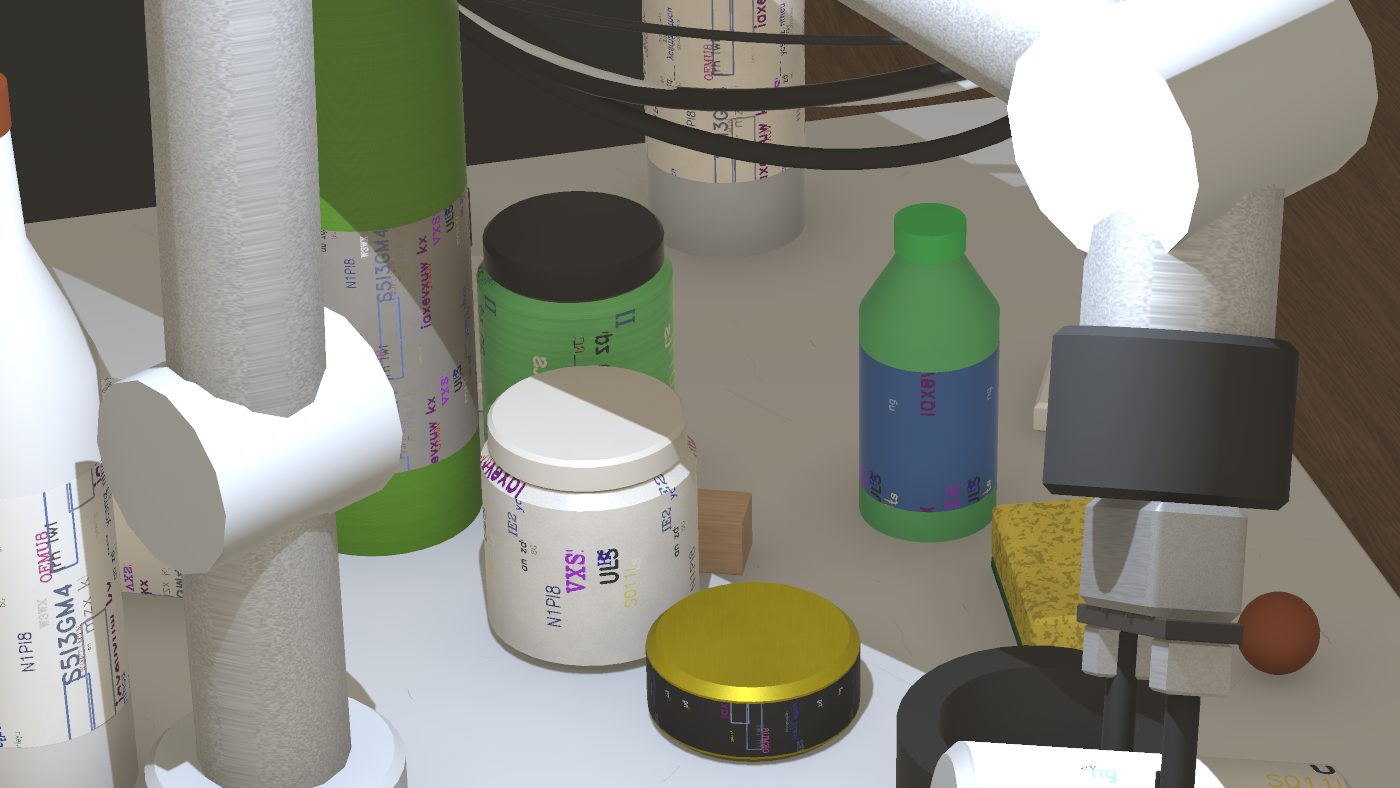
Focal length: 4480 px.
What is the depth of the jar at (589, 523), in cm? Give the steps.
Physical size ≈ 12.4 cm
Endpoints: (586, 366), (593, 669)
Apparent size = √((593 − 586)² + (669 − 366)²) = 303 px
Distance = focal length × physical size ÷ apparent size = 4480 × 12.4 ÷ 303 = 183.3 cm
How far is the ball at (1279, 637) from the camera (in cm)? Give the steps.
Physical size ≈ 3.3 cm
Endpoints: (1279, 591), (1279, 674)
Apparent size = 674 − 591 = 83 px
Distance = focal length × physical size ÷ apparent size = 4480 × 3.3 ÷ 83 = 178.1 cm
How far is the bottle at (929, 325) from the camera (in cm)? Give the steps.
Physical size ≈ 14.6 cm
Endpoints: (929, 203), (929, 541)
Apparent size = 541 − 203 = 338 px
Distance = focal length × physical size ÷ apparent size = 4480 × 14.6 ÷ 338 = 193.5 cm
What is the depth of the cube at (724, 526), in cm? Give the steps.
Physical size ≈ 3.5 cm
Endpoints: (724, 490), (724, 573)
Apparent size = 573 − 490 = 83 px
Distance = focal length × physical size ÷ apparent size = 4480 × 3.5 ÷ 83 = 188.9 cm
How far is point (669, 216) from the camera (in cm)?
212.3
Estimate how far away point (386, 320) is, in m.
1.84
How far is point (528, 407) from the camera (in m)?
1.80
